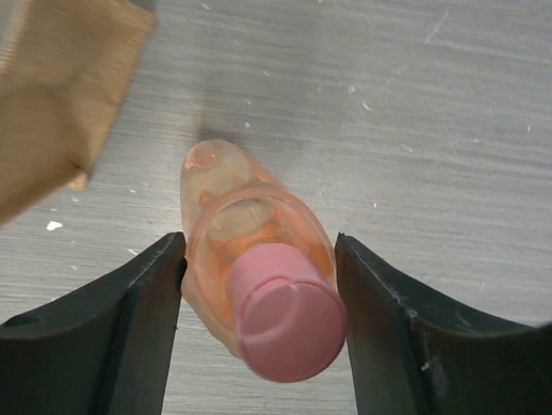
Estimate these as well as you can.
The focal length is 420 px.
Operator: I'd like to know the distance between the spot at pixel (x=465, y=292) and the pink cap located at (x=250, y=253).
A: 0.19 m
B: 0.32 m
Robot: B
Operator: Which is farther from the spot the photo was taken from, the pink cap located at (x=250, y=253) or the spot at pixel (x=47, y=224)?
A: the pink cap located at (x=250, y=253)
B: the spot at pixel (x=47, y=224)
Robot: B
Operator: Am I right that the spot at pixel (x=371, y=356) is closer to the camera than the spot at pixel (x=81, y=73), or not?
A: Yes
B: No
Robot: A
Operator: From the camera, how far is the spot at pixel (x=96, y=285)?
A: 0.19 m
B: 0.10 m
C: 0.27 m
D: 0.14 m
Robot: B
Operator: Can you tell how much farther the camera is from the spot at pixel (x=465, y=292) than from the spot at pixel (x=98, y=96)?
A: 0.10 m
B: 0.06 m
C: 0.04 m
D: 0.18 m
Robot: A
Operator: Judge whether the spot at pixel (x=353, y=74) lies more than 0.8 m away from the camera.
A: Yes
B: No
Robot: B
